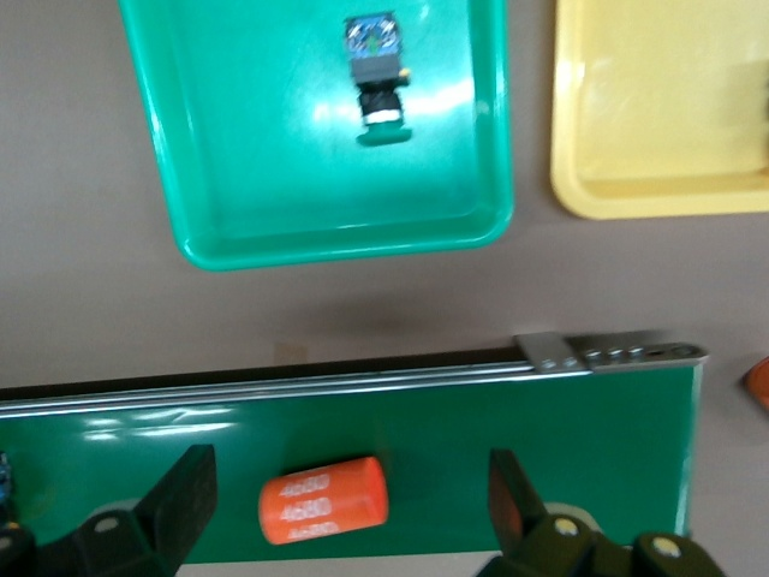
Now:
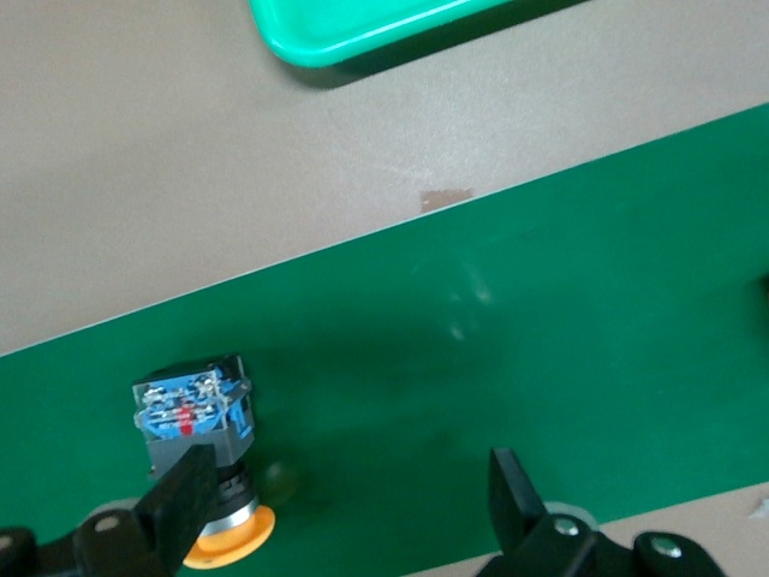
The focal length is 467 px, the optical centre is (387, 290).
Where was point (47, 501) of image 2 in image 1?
[21, 494]
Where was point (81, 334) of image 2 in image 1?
[46, 417]
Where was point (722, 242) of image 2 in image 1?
[401, 444]
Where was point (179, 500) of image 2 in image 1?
on the gripper
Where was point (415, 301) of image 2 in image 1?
[235, 439]
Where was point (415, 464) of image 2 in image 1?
[228, 513]
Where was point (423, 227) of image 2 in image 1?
[243, 406]
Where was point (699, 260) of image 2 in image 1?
[388, 449]
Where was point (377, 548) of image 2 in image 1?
[204, 547]
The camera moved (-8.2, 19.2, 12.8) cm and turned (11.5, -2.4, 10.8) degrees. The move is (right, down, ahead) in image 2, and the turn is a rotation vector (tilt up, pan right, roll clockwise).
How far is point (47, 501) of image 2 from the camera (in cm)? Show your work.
Match in image 1: (21, 494)
Lens distortion: small
Without the rotation = (21, 494) rotated by (-11.5, 2.4, -10.8) degrees = (63, 683)
Parallax in y = 683 − 501 = 182 px
Pixels from centre = 683 − 290 = 393 px
Depth = (focal length × move down − pixels from centre × move ahead) ÷ parallax = (467 × 19.2 − 393 × 12.8) ÷ 182 = (8966.4 − 5030.4) ÷ 182 = 3936 ÷ 182 = 21.6 cm
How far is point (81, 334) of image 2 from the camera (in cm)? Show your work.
Match in image 1: (46, 417)
Lens distortion: small
Without the rotation = (46, 417) rotated by (-11.5, 2.4, -10.8) degrees = (86, 585)
Parallax in y = 585 − 334 = 251 px
Pixels from centre = 585 − 290 = 295 px
Depth = (focal length × move down − pixels from centre × move ahead) ÷ parallax = (467 × 19.2 − 295 × 12.8) ÷ 251 = (8966.4 − 3776) ÷ 251 = 5190.4 ÷ 251 = 20.7 cm
